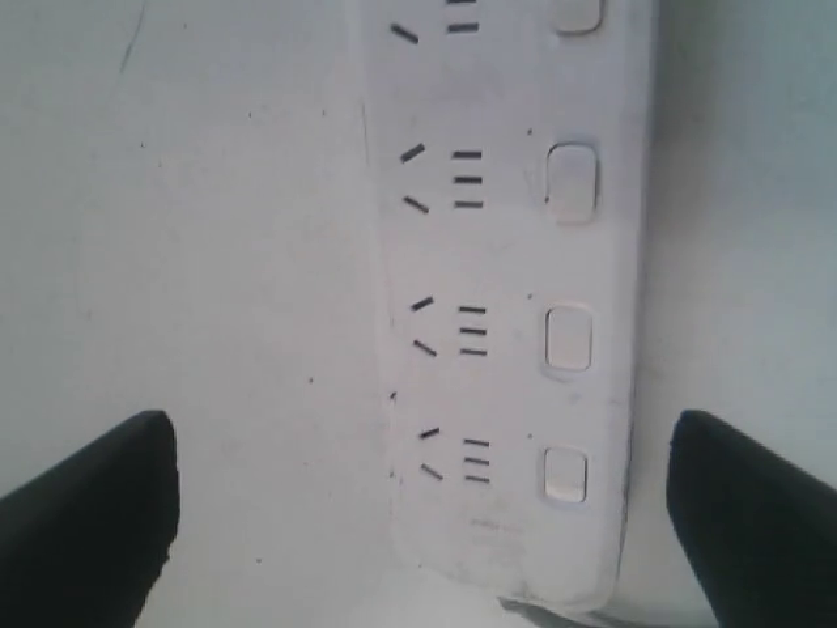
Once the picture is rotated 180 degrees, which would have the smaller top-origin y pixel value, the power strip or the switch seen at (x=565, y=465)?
the switch
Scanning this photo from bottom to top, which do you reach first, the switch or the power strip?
the switch
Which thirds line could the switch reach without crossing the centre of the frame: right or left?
right
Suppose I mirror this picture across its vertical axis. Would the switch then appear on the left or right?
left
